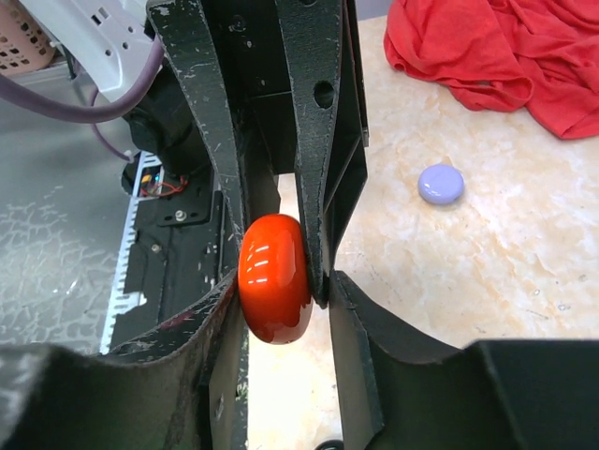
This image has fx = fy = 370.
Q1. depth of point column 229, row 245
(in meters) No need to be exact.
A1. 0.45

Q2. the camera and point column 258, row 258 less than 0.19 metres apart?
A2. Yes.

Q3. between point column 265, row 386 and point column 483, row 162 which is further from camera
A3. point column 483, row 162

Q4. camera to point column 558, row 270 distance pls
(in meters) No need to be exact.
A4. 0.36

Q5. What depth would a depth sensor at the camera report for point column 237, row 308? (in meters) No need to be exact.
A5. 0.11

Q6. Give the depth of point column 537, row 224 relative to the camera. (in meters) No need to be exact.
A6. 0.39

